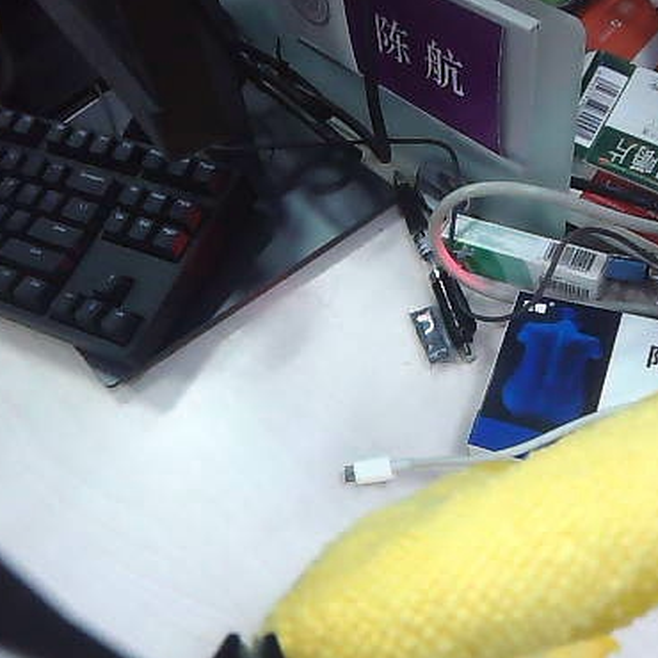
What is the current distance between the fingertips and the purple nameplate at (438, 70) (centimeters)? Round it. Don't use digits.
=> Thirty-seven centimetres
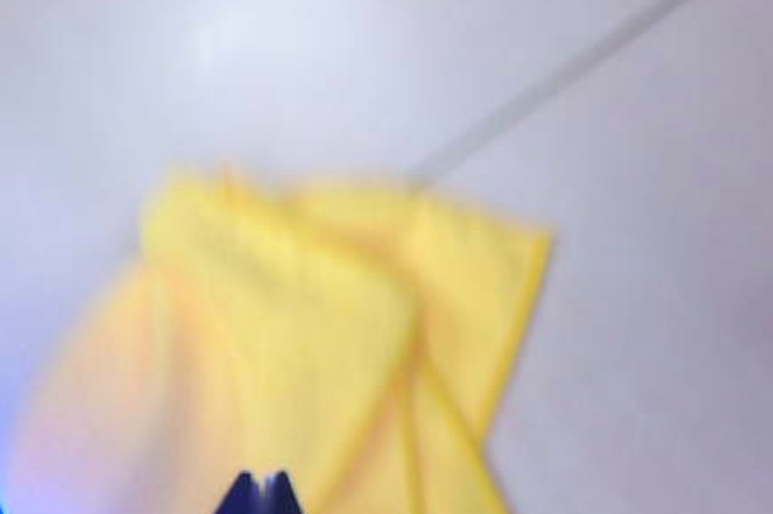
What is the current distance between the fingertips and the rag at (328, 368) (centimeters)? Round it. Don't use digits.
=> Twenty centimetres
